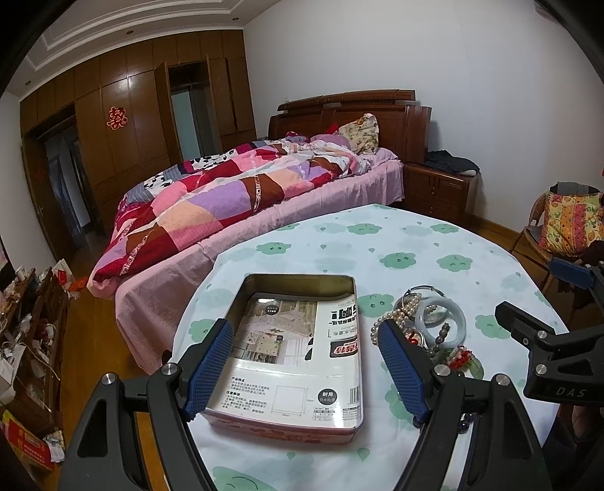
Prompt: Work out how far the surface at column 487, row 326 is from the camera's viewpoint. Report lengths in inches. Tell me briefly.
Response: Approximately 9.1 in.

Prompt: Of the two, the surface at column 413, row 253 and the surface at column 136, row 116, which one is farther back? Tell me briefly.
Response: The surface at column 136, row 116 is further.

Prompt: is the surface at column 230, row 445 further away than 3 in from cam
Response: yes

Prompt: Checking: how far is the surface at column 267, row 348 from my camera right now? Report lengths in inches. Tell me briefly.
Response: It's roughly 10.3 in from the lens.

Prompt: What distance separates the surface at column 152, row 192 from the camera? Report lengths in inches. Tell me briefly.
Response: It's about 50.8 in away.

